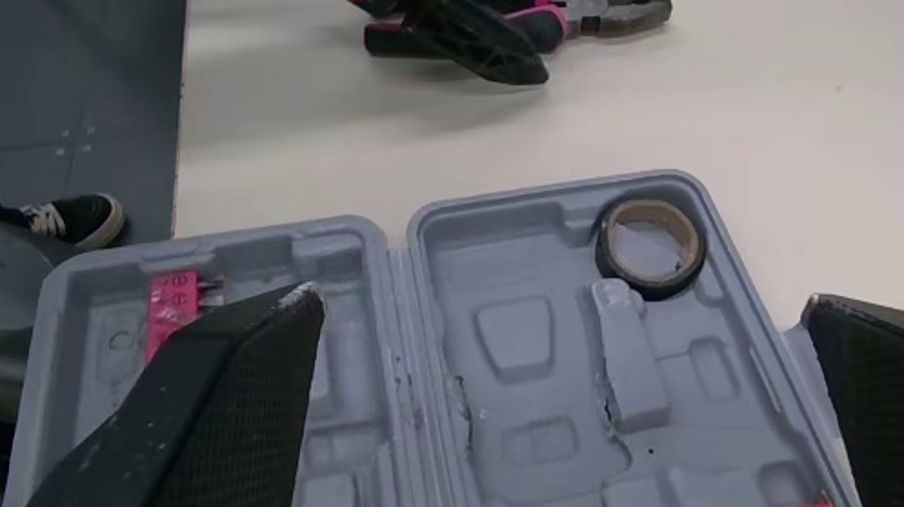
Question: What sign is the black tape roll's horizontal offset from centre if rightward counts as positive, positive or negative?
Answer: positive

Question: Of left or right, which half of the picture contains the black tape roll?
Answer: right

